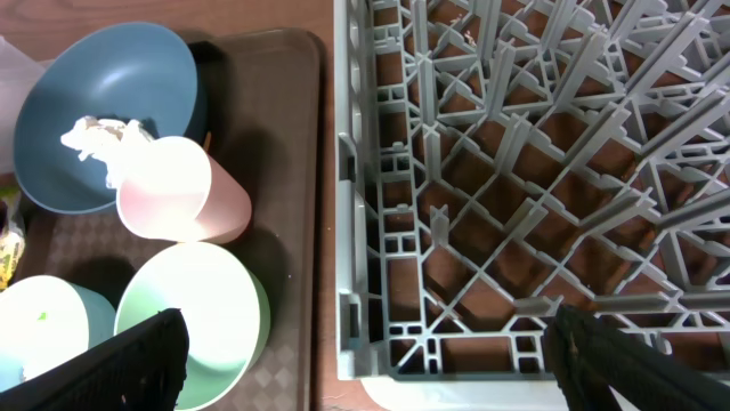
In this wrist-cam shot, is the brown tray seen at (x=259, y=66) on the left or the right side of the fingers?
Left
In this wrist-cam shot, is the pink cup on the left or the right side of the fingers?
Left
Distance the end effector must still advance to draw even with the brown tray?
0.33 m
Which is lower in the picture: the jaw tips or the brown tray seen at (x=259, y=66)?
The jaw tips
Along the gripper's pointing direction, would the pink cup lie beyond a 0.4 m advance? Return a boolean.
False
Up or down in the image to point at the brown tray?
Up
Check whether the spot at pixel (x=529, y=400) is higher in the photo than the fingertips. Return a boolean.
False
